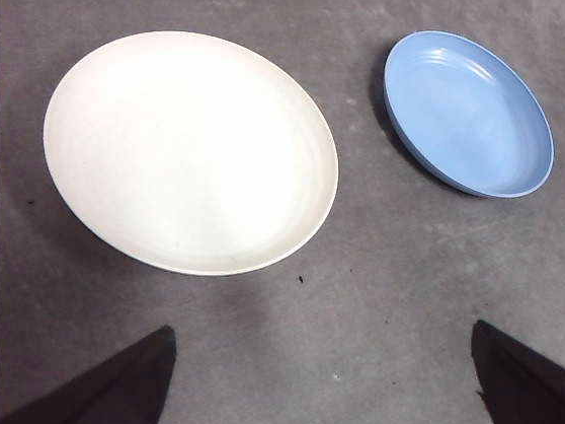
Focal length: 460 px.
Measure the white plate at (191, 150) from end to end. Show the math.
True span ≈ 19.8 cm
Edge pixels: (48, 106), (333, 201)
Apparent span = √((333 − 48)² + (201 − 106)²) = 300 px
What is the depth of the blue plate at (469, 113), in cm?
45.1
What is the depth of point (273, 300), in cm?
32.4
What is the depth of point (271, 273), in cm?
33.3
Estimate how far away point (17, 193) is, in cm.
28.9
